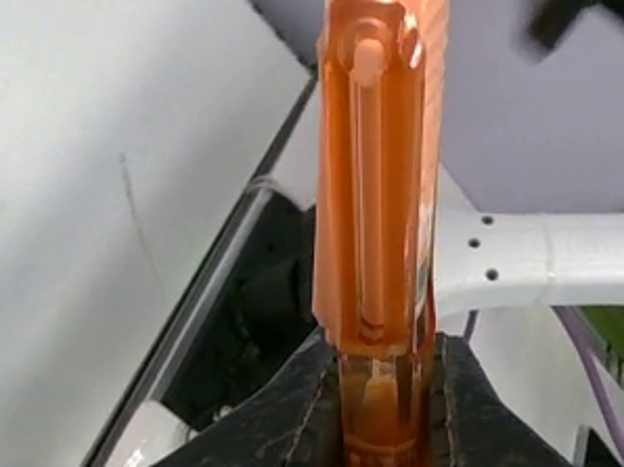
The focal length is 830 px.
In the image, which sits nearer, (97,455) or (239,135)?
(97,455)

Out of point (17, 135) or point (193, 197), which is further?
point (193, 197)

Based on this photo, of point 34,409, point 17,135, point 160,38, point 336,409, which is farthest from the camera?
point 160,38

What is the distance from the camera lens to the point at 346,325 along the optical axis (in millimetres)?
103

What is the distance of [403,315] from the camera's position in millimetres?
102

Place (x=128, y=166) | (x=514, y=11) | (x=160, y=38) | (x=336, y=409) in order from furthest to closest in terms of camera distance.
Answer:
(x=514, y=11), (x=160, y=38), (x=128, y=166), (x=336, y=409)

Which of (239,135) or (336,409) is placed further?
(239,135)

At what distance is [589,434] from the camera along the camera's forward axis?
0.870 meters

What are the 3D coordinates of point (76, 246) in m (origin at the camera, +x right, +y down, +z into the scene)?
(-0.139, 0.008, 0.516)

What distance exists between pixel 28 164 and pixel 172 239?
0.104 metres

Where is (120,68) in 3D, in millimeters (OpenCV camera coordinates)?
(-129, -113, 586)

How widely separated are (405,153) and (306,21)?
2.263 feet

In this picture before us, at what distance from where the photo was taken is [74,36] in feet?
1.860

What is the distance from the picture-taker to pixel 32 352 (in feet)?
1.556

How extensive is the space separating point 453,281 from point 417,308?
369mm

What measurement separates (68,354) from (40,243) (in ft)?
0.218

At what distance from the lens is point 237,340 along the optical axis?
22.03 inches

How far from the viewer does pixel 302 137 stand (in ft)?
2.270

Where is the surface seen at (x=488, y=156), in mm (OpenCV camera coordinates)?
(175, -76, 799)

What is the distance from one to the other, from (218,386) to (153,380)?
4.4 centimetres

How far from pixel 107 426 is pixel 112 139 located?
0.612 feet

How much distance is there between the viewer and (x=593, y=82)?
2.307 feet

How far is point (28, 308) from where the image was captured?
481 mm
